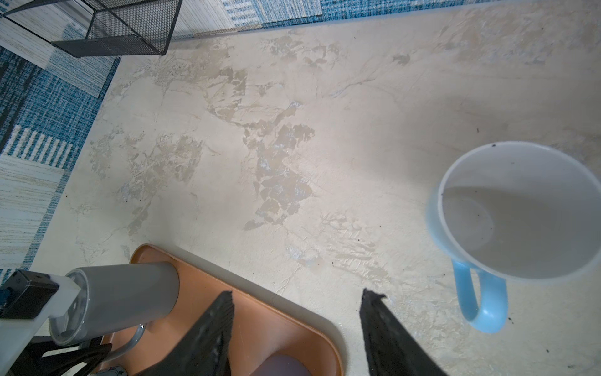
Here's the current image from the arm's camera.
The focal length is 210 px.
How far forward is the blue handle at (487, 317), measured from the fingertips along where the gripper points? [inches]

Around 0.8 in forward.

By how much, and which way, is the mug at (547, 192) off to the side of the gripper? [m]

0.177 m to the right or so.

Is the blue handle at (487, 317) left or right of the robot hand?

It's right for the blue handle at (487, 317).

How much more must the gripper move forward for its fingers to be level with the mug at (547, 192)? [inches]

About 2.6 in along the axis.

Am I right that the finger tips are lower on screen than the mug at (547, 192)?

Yes.

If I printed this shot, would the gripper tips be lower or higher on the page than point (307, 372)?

In the shot, the gripper tips appear higher than point (307, 372).

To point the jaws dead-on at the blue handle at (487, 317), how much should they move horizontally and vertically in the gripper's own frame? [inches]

It's 4.8 in to the right and 1.7 in down in the gripper's frame.

